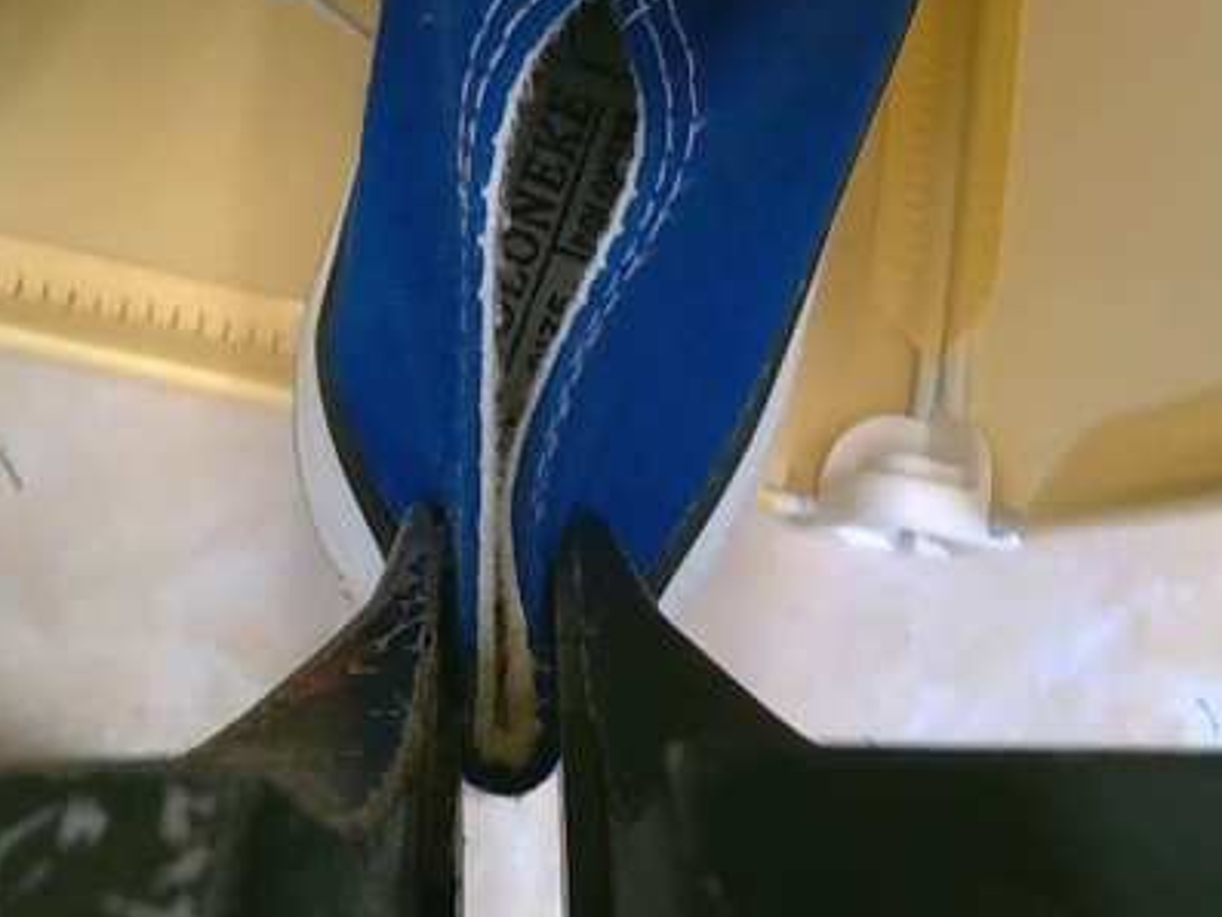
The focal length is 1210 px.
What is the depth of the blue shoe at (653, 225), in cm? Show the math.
Physical size ≈ 5.8 cm
Opposite edges: (363, 128), (813, 279)
Size in pixels = √((813 − 363)² + (279 − 128)²) = 475 px
Depth = focal length × physical size ÷ size in pixels = 1210 × 5.8 ÷ 475 = 14.8 cm
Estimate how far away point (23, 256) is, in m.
0.19
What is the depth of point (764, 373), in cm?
14.9
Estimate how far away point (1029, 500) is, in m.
0.18
